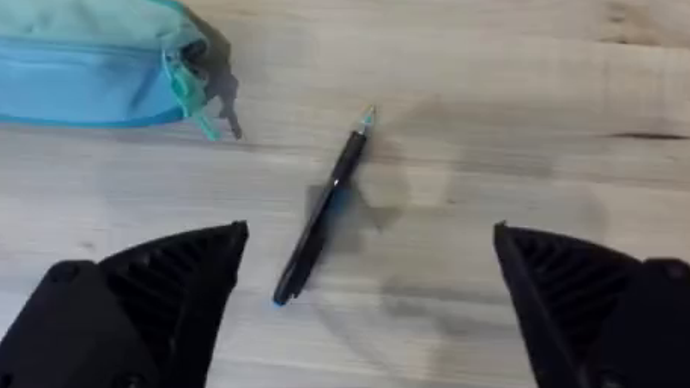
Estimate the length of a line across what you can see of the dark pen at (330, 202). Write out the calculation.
Real size ≈ 14.6 cm
Edge pixels: (280, 306), (375, 111)
Size in pixels = √((375 - 280)² + (306 - 111)²) = 217 px
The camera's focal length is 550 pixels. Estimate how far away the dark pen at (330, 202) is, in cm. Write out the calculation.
Depth = focal length · real size / size in pixels = 550 · 14.6 / 217 = 37.0 cm
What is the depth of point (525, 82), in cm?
36.6
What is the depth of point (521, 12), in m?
0.36
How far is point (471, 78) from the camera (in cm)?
36.7
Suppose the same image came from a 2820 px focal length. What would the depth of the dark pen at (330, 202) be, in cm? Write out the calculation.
Depth = focal length · real size / size in pixels = 2820 · 14.6 / 217 = 189.7 cm
